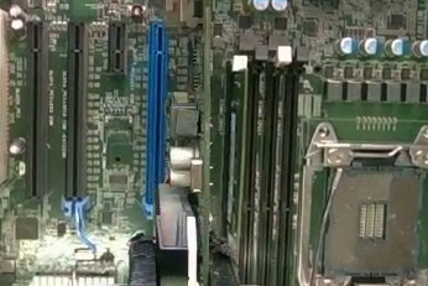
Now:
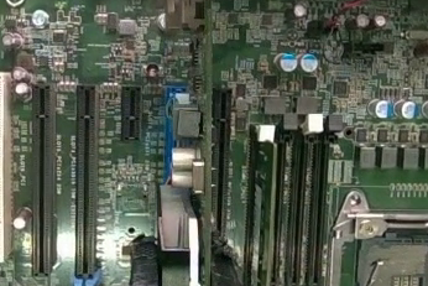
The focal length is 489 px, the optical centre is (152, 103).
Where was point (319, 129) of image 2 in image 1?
[288, 59]
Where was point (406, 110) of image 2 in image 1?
[368, 46]
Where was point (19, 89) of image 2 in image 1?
[15, 25]
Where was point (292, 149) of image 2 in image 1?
[265, 83]
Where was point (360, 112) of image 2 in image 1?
[328, 50]
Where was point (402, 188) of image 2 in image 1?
[367, 121]
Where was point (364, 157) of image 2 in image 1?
[331, 91]
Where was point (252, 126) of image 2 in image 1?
[229, 62]
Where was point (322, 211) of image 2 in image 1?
[293, 141]
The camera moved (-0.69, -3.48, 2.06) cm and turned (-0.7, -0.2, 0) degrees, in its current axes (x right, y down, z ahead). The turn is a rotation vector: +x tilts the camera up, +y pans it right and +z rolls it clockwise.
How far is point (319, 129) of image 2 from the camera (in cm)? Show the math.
Same point in image 1: (288, 59)
Lens distortion: small
With the camera's turn undone = (288, 59) rotated by (0.7, 0.2, 0) degrees = (290, 53)
Disparity in y = 53 - 129 = -76 px
Pixels from centre = 53 - 103 = -50 px
Depth = (focal length × move down - pixels from centre × move ahead) / disparity = (489 × (-3.48) - (-50) × 2.06) / (-76) = (-1701.72 - (-103)) / (-76) = -1598.72 / (-76) = 21.0 cm
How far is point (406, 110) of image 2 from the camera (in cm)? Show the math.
Same point in image 1: (368, 46)
Lens distortion: small
With the camera's turn undone = (368, 46) rotated by (0.7, 0.2, 0) degrees = (370, 40)
Disparity in y = 40 - 110 = -70 px
Pixels from centre = 40 - 103 = -63 px
Depth = (focal length × move down - pixels from centre × move ahead) / disparity = (489 × (-3.48) - (-63) × 2.06) / (-70) = (-1701.72 - (-129.78)) / (-70) = -1571.94 / (-70) = 22.5 cm
